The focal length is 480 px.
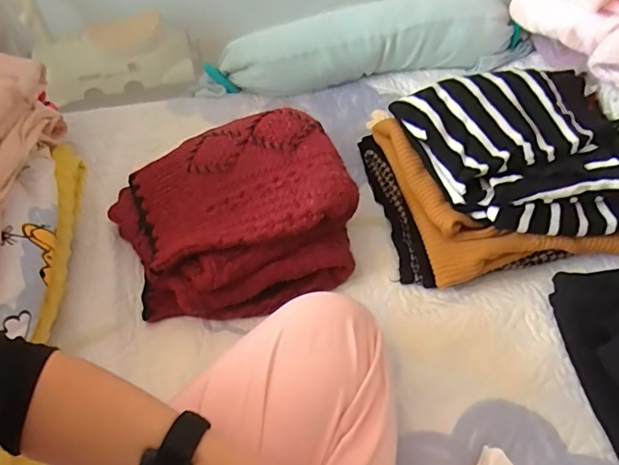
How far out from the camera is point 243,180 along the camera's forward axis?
59.8cm

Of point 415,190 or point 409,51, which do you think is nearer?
point 415,190

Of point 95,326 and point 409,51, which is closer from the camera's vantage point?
point 95,326

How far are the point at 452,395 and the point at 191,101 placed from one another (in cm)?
63.2

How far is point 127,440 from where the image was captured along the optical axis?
305mm

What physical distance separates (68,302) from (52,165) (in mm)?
200

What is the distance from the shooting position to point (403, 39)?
791mm

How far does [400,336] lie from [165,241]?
1.006 ft

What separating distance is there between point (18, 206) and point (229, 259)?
261 millimetres

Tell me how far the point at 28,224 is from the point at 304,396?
1.273 ft

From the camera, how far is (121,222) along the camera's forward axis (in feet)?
2.076

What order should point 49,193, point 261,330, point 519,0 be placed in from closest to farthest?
1. point 261,330
2. point 49,193
3. point 519,0

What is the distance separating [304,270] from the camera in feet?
1.847

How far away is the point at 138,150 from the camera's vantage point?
0.752 metres

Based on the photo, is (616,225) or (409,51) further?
(409,51)

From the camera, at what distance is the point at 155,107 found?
811 millimetres

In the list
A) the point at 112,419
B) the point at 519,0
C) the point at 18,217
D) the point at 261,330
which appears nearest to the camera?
the point at 112,419

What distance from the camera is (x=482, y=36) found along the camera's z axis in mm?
815

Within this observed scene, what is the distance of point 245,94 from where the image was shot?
0.839 metres

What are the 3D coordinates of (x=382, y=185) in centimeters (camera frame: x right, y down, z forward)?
(10.0, -6.4, 68.1)

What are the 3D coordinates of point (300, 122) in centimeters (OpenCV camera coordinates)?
(-1.3, -14.4, 64.0)

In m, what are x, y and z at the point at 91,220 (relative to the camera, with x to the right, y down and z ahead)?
(-0.311, -0.018, 0.667)

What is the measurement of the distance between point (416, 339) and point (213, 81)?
1.815 ft
